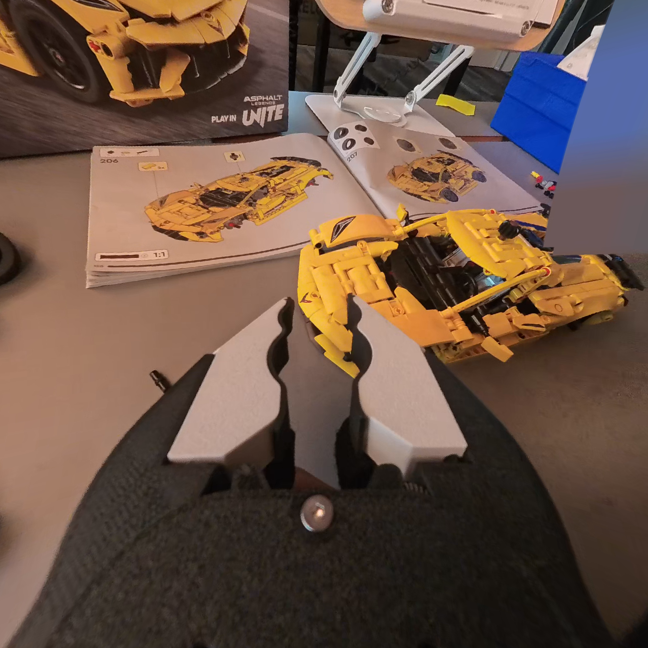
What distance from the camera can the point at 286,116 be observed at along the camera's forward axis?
0.356 m

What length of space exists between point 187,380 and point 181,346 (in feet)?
0.382

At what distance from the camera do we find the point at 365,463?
16.1cm

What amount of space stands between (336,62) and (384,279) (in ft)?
10.852

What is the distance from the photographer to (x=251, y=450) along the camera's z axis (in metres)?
0.066

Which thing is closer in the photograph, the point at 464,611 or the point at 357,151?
the point at 464,611

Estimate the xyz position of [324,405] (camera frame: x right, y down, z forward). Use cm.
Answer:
(0.1, 5.3, 17.8)

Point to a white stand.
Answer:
(378, 112)

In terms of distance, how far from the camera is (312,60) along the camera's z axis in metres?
2.575

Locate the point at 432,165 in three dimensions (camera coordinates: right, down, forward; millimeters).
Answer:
(150, -218, 374)

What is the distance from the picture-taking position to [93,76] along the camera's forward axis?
0.808ft

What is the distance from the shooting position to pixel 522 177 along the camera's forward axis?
41.6 centimetres

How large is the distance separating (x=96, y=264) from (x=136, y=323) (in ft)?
0.175

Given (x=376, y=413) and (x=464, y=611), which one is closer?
(x=464, y=611)

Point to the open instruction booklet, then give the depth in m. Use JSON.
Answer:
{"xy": [210, 210], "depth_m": 0.259}

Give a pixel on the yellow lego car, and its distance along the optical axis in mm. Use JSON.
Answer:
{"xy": [438, 280], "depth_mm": 199}

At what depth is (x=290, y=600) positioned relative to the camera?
1.58 inches

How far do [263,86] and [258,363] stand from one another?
37.4 cm

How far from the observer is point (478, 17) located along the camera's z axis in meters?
0.299

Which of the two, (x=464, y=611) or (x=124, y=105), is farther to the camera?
(x=124, y=105)
